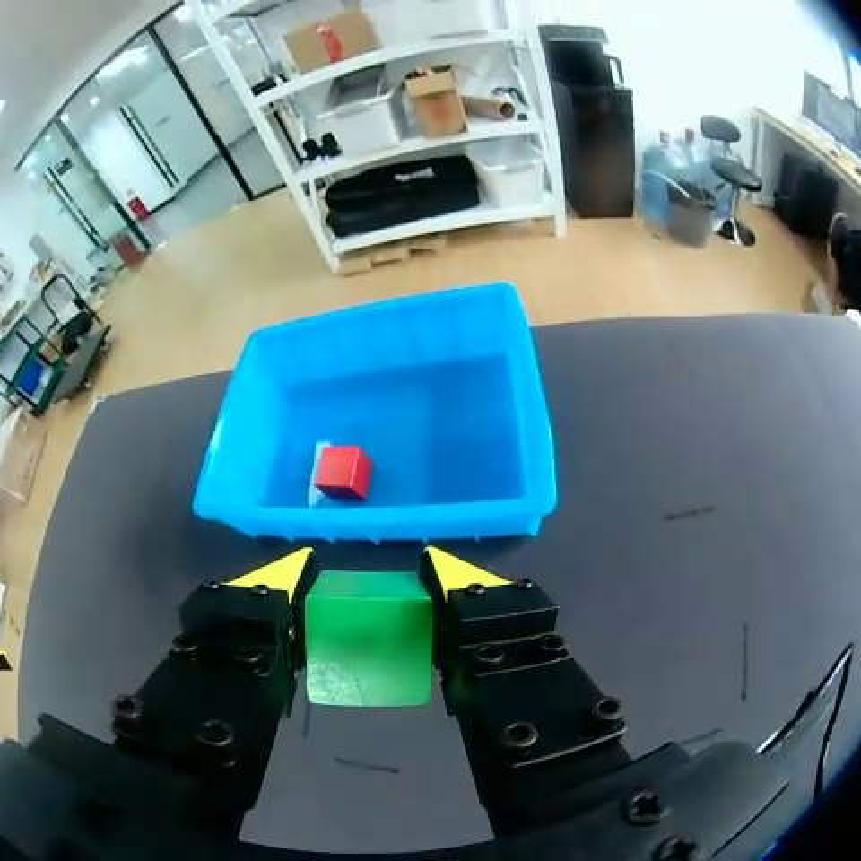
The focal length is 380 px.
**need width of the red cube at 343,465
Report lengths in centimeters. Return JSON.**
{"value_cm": 3.8}

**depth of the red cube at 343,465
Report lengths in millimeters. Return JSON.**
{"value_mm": 261}

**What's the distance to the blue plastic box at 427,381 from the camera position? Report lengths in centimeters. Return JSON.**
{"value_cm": 31.6}

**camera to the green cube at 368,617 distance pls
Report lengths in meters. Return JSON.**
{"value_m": 0.085}

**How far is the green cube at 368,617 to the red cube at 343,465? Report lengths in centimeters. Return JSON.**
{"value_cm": 17.8}

